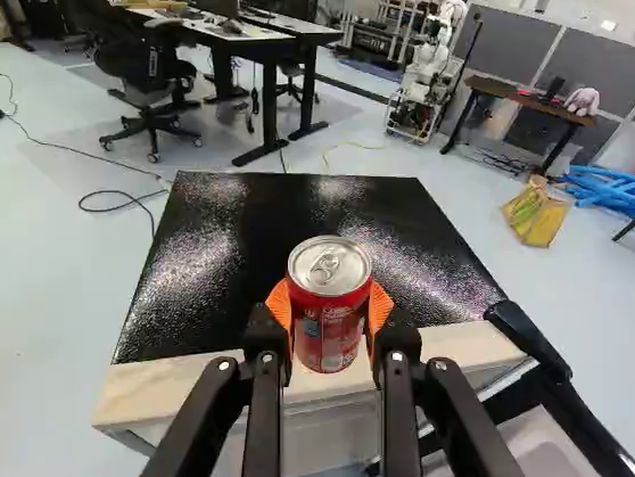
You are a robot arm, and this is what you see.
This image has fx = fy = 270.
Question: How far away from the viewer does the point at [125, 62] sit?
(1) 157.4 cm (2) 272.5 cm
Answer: (1) 157.4 cm

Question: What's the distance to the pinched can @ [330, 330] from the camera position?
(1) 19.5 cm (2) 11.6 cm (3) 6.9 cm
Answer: (1) 19.5 cm

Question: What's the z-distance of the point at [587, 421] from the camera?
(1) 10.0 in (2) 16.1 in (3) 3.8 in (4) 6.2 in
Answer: (1) 10.0 in

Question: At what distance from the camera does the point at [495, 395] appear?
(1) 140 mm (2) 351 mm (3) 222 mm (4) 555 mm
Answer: (2) 351 mm

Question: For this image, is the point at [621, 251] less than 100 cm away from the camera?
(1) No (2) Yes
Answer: (1) No

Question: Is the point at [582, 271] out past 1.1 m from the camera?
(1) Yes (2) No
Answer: (1) Yes

